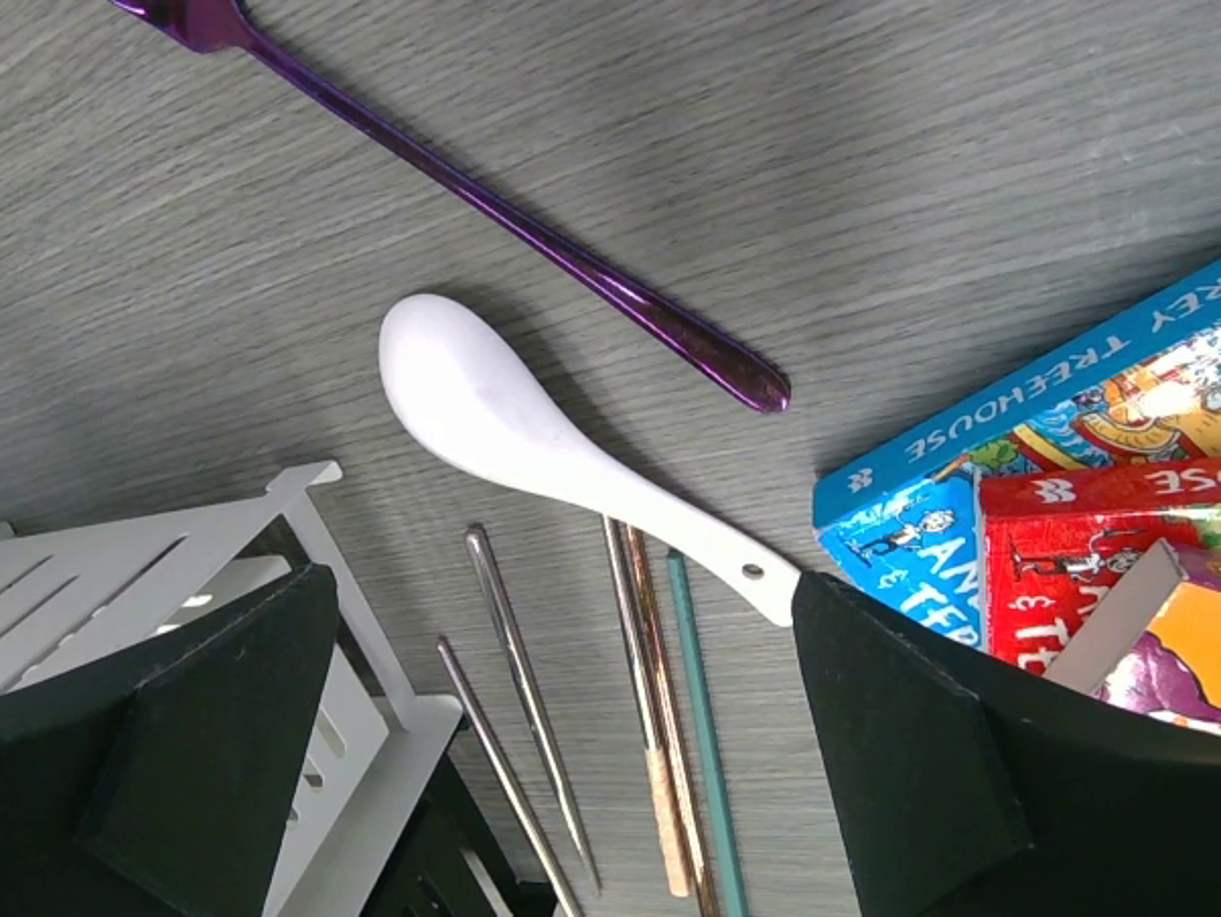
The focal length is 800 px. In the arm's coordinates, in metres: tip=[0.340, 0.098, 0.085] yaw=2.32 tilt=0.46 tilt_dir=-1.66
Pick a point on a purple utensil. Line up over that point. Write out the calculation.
Purple utensil: pixel (664, 315)
Going straight down, the gripper lands at: (649, 424)
Gap right in the image ≈ 0.003 m
Gap up in the image ≈ 0.030 m
Image right, in the arm's axes = (cos(yaw), sin(yaw)) = (cos(2.32), sin(2.32)) = (-0.681, 0.732)
Image up, in the arm's axes = (-sin(yaw), cos(yaw)) = (-0.732, -0.681)
Move = gap right × image right + gap up × image up = 0.003 × (-0.681, 0.732) + 0.030 × (-0.732, -0.681) = (-0.024, -0.018) m
New position = tip + move = (0.340, 0.098) + (-0.024, -0.018) = (0.316, 0.080) m
Distance to move = √((-0.024)² + (-0.018)²) = 0.030 m
Lined up before the move (within 0.02 m)? 0.030 ≥ 0.02, so no
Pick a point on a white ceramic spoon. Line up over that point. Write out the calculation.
White ceramic spoon: pixel (465, 396)
Going straight down, the gripper lands at: (649, 424)
Gap right in the image ≈ -0.043 m
Gap up in the image ≈ 0.008 m
Image right, in the arm's axes = (cos(yaw), sin(yaw)) = (cos(2.32), sin(2.32)) = (-0.681, 0.732)
Image up, in the arm's axes = (-sin(yaw), cos(yaw)) = (-0.732, -0.681)
Move = gap right × image right + gap up × image up = -0.043 × (-0.681, 0.732) + 0.008 × (-0.732, -0.681) = (0.023, -0.037) m
New position = tip + move = (0.340, 0.098) + (0.023, -0.037) = (0.363, 0.061) m
Distance to move = √(0.023² + (-0.037)²) = 0.044 m
Lined up before the move (within 0.02 m)? 0.044 ≥ 0.02, so no
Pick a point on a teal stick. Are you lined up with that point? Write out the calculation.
Teal stick: pixel (714, 780)
Going straight down, the gripper lands at: (649, 424)
Gap right in the image ≈ 0.029 m
Gap up in the image ≈ -0.130 m
Image right, in the arm's axes = (cos(yaw), sin(yaw)) = (cos(2.32), sin(2.32)) = (-0.681, 0.732)
Image up, in the arm's axes = (-sin(yaw), cos(yaw)) = (-0.732, -0.681)
Move = gap right × image right + gap up × image up = 0.029 × (-0.681, 0.732) + (-0.130) × (-0.732, -0.681) = (0.075, 0.110) m
New position = tip + move = (0.340, 0.098) + (0.075, 0.110) = (0.415, 0.208) m
Distance to move = √(0.075² + 0.110²) = 0.133 m
Lined up (within 0.02 m)? 0.133 ≥ 0.02, so no
